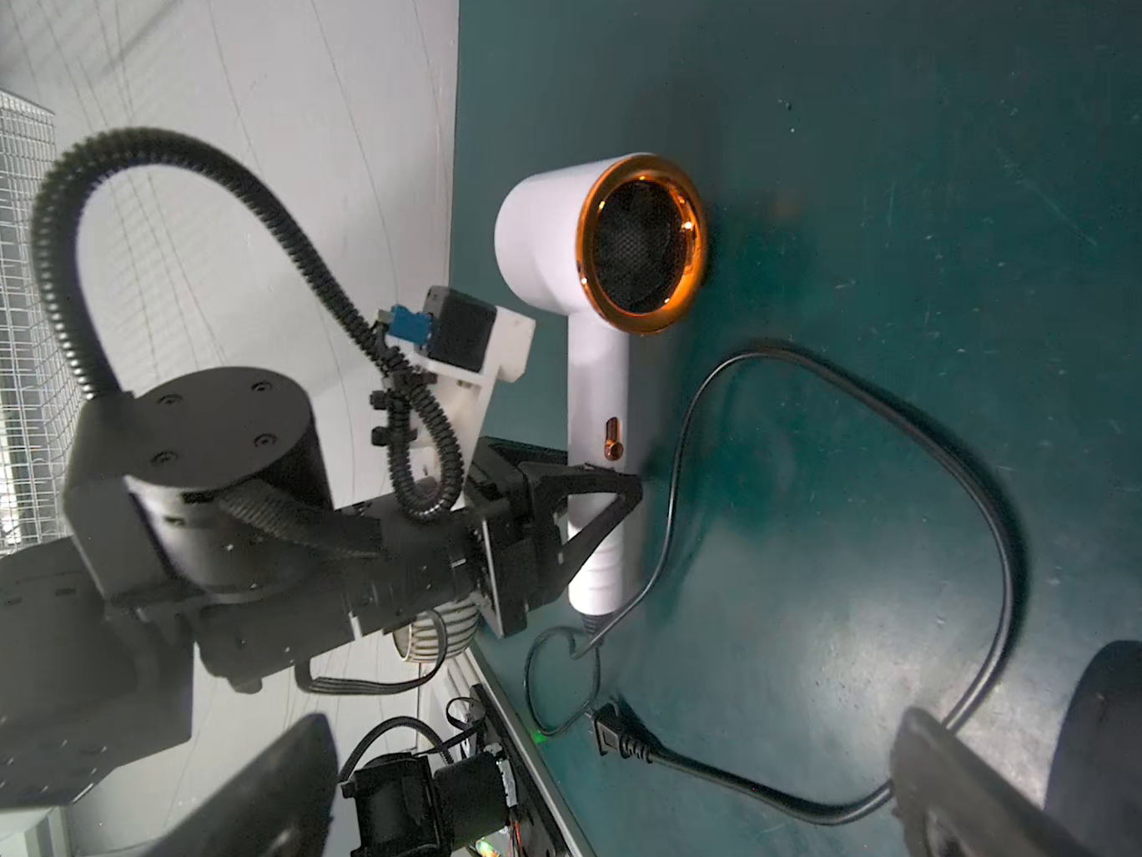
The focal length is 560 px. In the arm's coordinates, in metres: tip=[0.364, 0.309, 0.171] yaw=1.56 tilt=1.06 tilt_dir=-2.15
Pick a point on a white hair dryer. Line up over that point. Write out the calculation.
White hair dryer: at (594, 284)
Where the gripper would land: (1016, 606)
Gap right in the image ~ -0.124 m
Gap up in the image ~ 0.112 m
Image right, in the arm's axes = (cos(yaw), sin(yaw)) = (cos(1.56), sin(1.56)) = (0.011, 1.000)
Image up, in the arm's axes = (-sin(yaw), cos(yaw)) = (-1.000, 0.011)
Move = gap right * image right + gap up * image up = -0.124 * (0.011, 1.000) + 0.112 * (-1.000, 0.011) = (-0.113, -0.123) m
Goal = tip + move = (0.364, 0.309) + (-0.113, -0.123) = (0.251, 0.186) m
Length of the move = sqrt((-0.113)**2 + (-0.123)**2) = 0.167 m
Lined up to begin with (within 0.02 m)? 0.167 >= 0.02, so no
